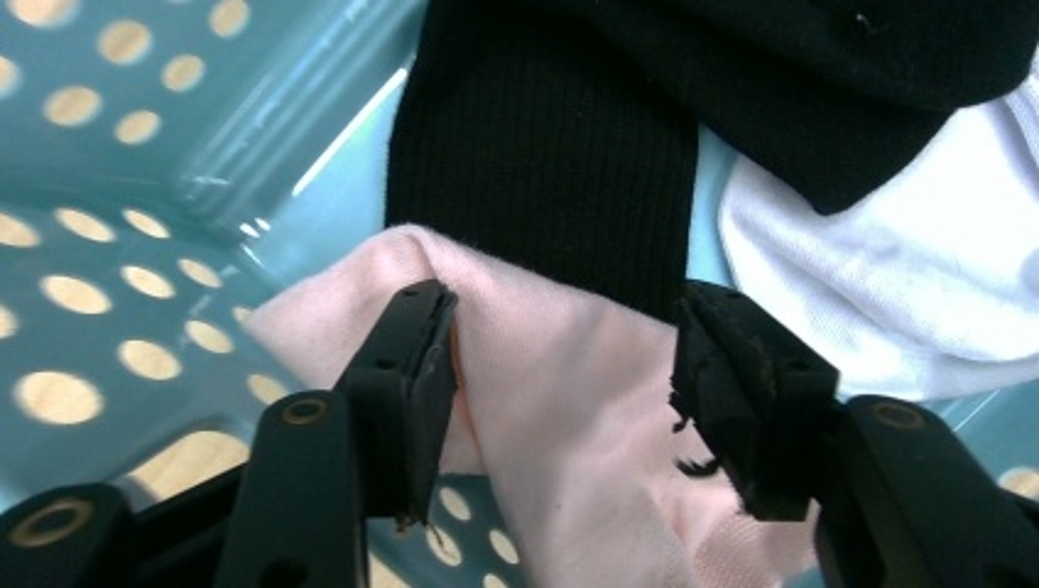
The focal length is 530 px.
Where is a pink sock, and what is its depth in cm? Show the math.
Position in the image: (577, 415)
Edges: (492, 484), (644, 314)
Size in pixels = sqrt((644 - 492)^2 + (484 - 314)^2) = 228 px
Physical size: about 4.4 cm
Distance from the camera = focal length * physical size / size in pixels = 530 * 4.4 / 228 = 10.2 cm
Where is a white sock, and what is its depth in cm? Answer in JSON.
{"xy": [858, 268], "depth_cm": 12.3}
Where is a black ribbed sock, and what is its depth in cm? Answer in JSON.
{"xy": [552, 184], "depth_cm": 12.7}
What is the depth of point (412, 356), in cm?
7.6
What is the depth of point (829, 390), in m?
0.070
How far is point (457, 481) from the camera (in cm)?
10.6
